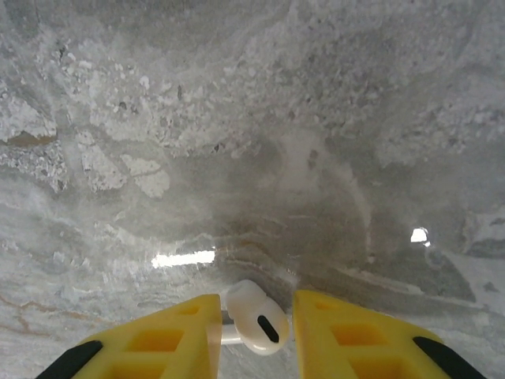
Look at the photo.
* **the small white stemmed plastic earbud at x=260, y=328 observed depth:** 0.092 m
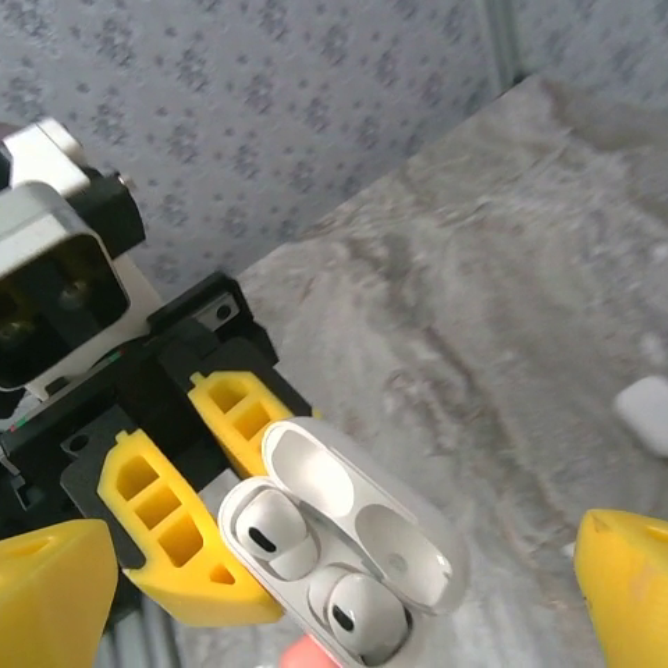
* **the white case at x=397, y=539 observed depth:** 0.125 m
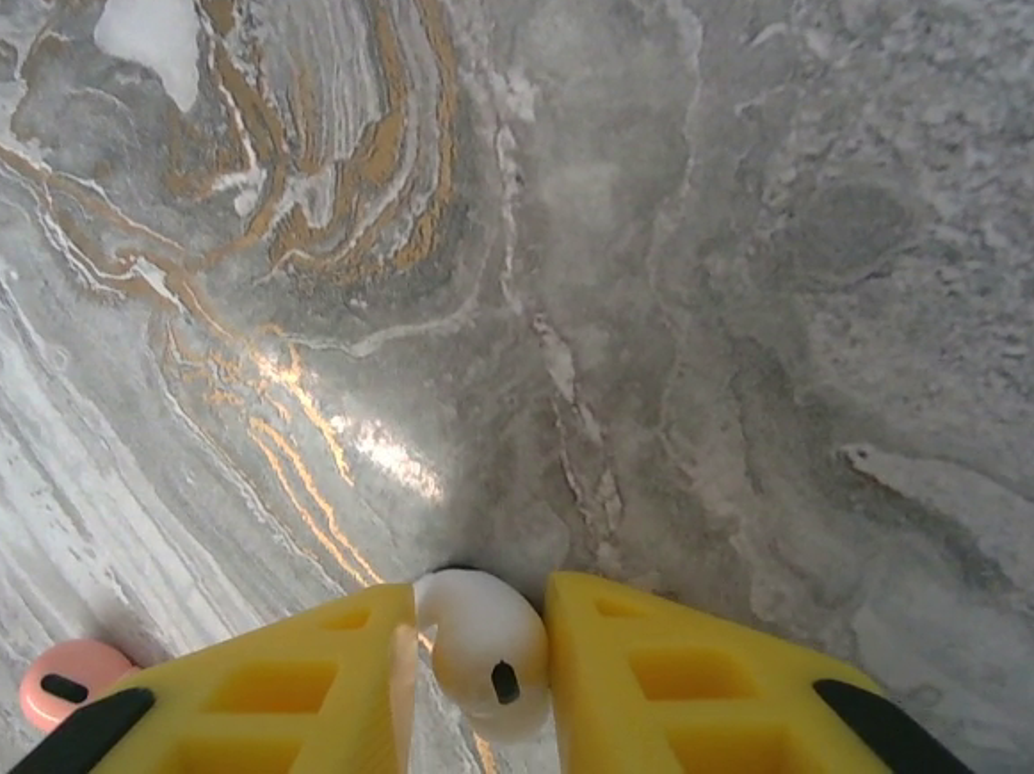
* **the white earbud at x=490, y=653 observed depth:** 0.086 m
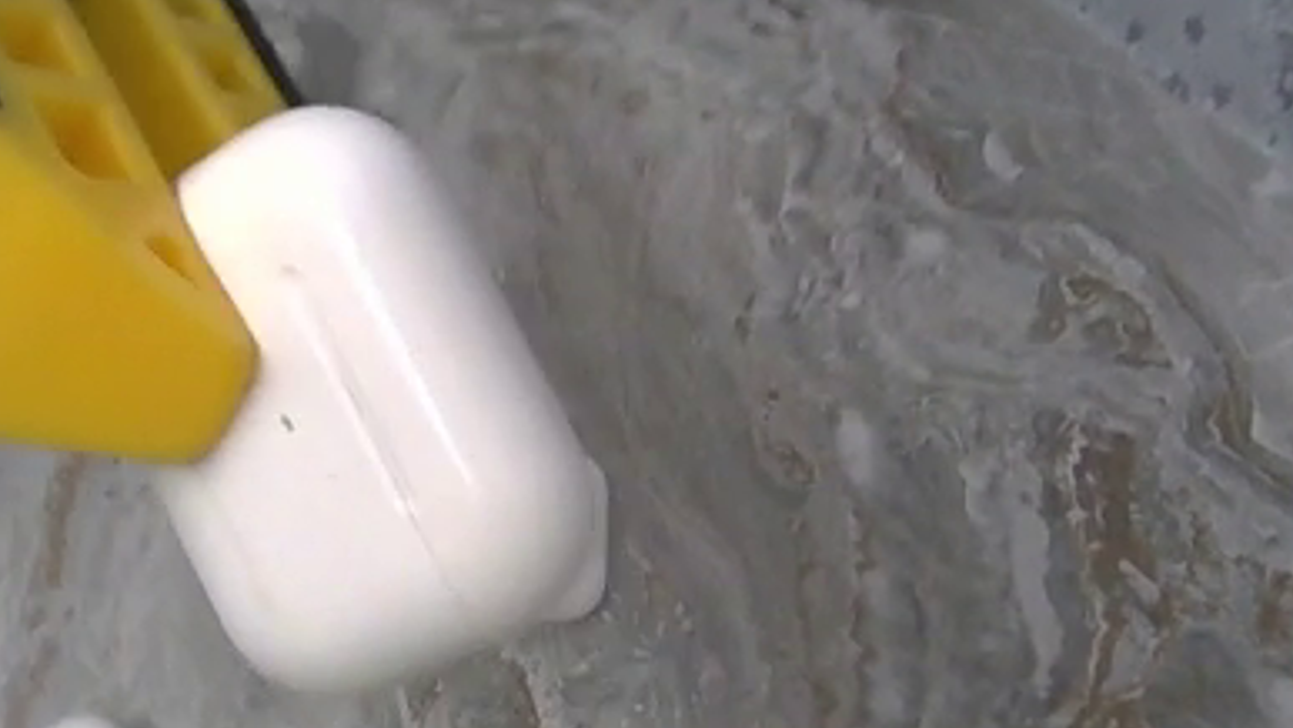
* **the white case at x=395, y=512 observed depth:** 0.131 m
